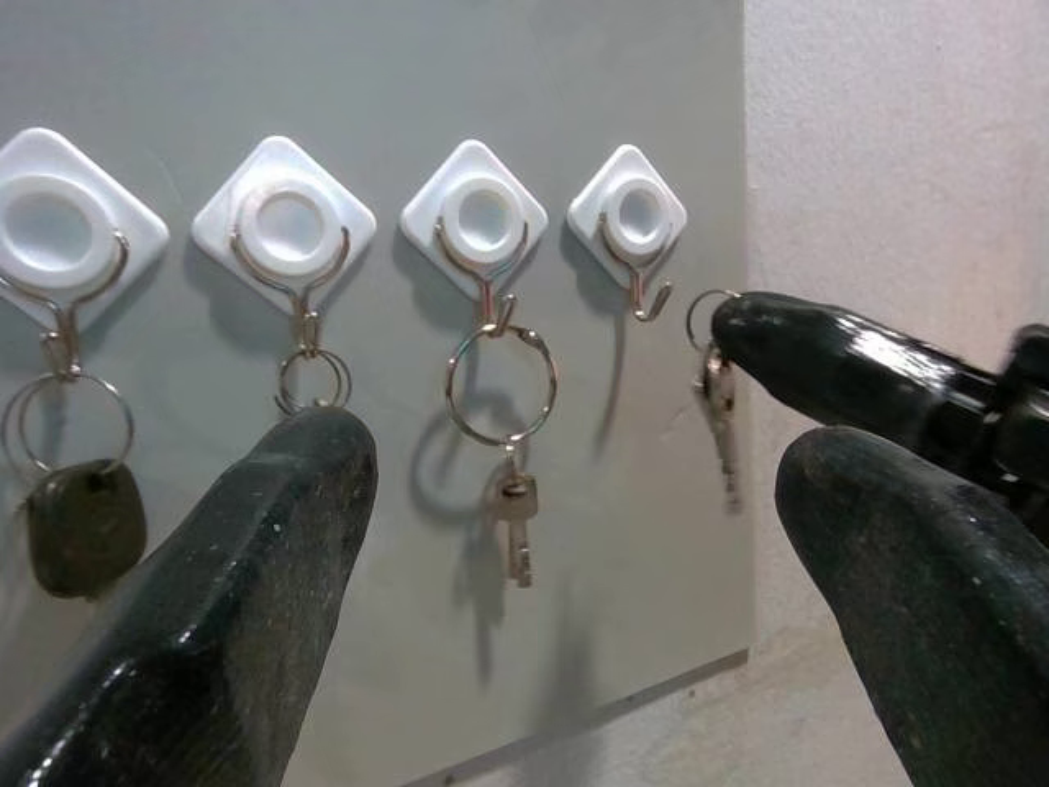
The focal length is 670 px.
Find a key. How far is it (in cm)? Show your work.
Position in the image: (86, 515)
Edge pixels: (70, 466), (101, 590)
Span in pixels = sqrt((101 - 70)**2 + (590 - 466)**2) = 128 px
Actual span ~ 3.3 cm
Depth = focal length * actual span / span in pixels = 670 * 3.3 / 128 = 17.3 cm
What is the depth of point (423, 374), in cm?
22.2
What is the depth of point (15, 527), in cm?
17.5
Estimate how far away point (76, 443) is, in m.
0.178
